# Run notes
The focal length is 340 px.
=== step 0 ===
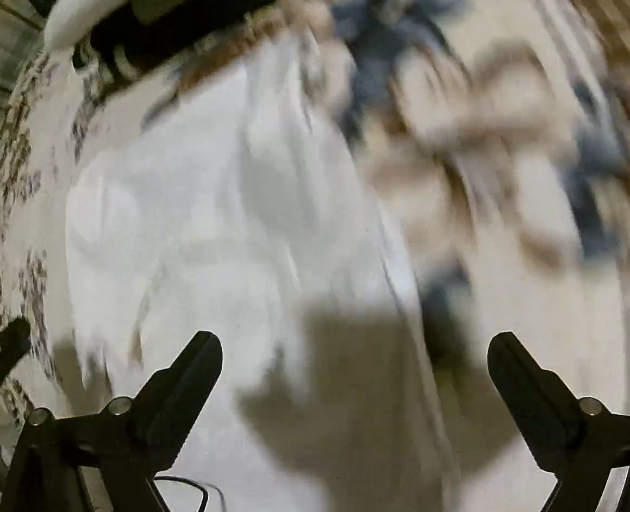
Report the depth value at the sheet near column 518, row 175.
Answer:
6.8 inches
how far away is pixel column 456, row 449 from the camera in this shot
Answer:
6.6 inches
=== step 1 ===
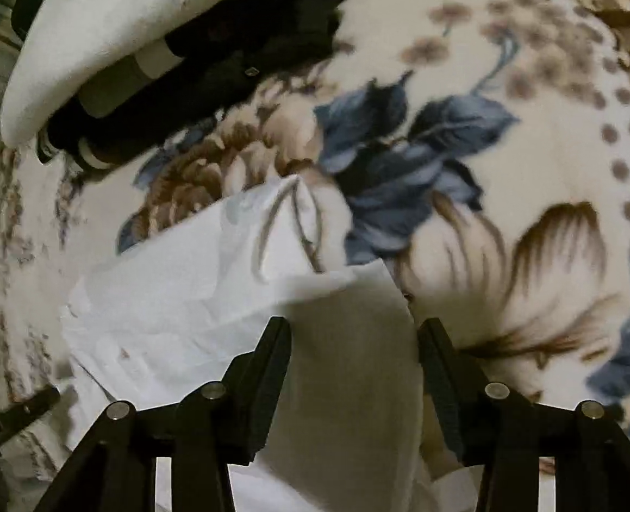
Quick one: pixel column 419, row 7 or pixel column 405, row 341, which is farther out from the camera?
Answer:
Pixel column 419, row 7
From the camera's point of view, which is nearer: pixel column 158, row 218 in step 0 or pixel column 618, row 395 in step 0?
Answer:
Pixel column 618, row 395 in step 0
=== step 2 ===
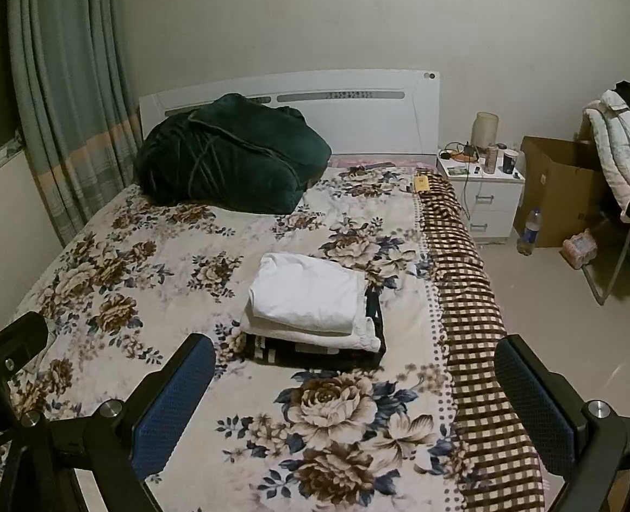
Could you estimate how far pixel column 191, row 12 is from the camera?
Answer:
55.5 inches
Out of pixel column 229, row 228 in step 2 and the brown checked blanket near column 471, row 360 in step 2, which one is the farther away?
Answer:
Pixel column 229, row 228 in step 2
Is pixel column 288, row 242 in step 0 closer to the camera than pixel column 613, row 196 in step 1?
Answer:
No
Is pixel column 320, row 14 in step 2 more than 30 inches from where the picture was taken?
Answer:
Yes
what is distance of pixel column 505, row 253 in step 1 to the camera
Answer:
5.5 inches
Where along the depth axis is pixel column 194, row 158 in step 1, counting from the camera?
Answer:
9.2 inches
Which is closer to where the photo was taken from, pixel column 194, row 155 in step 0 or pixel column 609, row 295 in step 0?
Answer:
Pixel column 609, row 295 in step 0
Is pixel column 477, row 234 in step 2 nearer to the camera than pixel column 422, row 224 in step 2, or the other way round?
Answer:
Pixel column 422, row 224 in step 2
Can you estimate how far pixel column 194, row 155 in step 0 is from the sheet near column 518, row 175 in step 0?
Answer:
9.7 inches
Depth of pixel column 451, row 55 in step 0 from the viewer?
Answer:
7.6 inches
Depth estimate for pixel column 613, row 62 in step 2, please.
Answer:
46.5 inches
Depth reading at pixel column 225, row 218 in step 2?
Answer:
50.2 inches
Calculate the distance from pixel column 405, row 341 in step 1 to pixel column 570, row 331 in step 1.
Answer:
3.2 inches
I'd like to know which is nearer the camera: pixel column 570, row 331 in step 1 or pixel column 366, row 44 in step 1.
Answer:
Pixel column 570, row 331 in step 1
